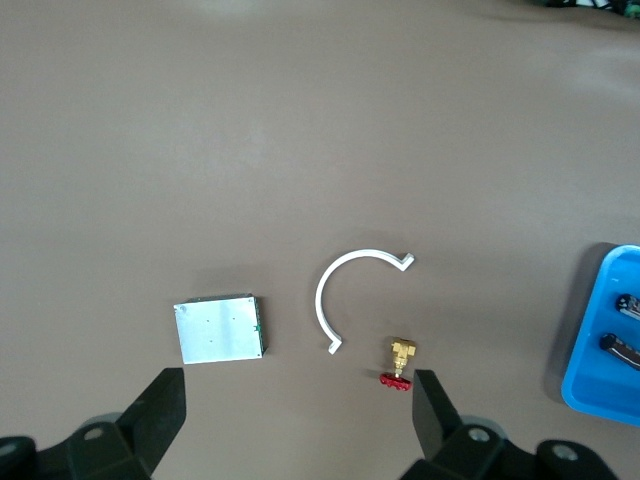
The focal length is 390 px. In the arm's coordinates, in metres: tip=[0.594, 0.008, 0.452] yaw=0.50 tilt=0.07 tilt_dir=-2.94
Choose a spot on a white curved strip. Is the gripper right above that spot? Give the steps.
White curved strip: at (403, 264)
Going straight down, the gripper lands at: (335, 264)
Offset right in the image ≈ 0.102 m
Offset up in the image ≈ 0.000 m
Image right, in the arm's axes = (cos(yaw), sin(yaw)) = (cos(0.50), sin(0.50)) = (0.878, 0.479)
Image up, in the arm's axes = (-sin(yaw), cos(yaw)) = (-0.479, 0.878)
Move = offset right · image right + offset up · image up = 0.102 · (0.878, 0.479) + 0.000 · (-0.479, 0.878) = (0.090, 0.049) m
Goal = tip + move = (0.594, 0.008) + (0.090, 0.049) = (0.684, 0.057) m
Distance to move = √(0.090² + 0.049²) = 0.102 m
Lined up (within 0.02 m)? 0.102 ≥ 0.02, so no
